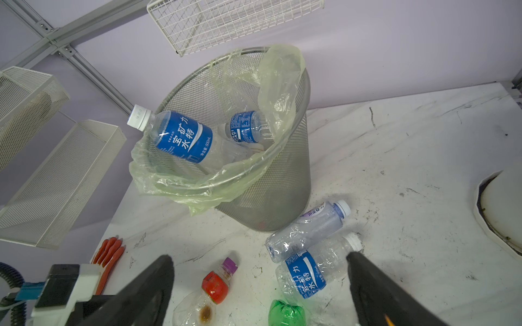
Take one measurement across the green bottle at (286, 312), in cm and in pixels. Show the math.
Actual size ~ 5.9 cm
Opposite edges: (269, 312), (304, 312)
Apparent size = 304 - 269 = 35 px
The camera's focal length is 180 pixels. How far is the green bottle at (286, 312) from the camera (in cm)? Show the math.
Distance = focal length * actual size / apparent size = 180 * 5.9 / 35 = 30.3 cm
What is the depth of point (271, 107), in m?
0.245
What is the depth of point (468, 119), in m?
0.418
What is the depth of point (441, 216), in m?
0.344
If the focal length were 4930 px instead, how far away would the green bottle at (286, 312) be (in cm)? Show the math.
Distance = focal length * actual size / apparent size = 4930 * 5.9 / 35 = 831.1 cm
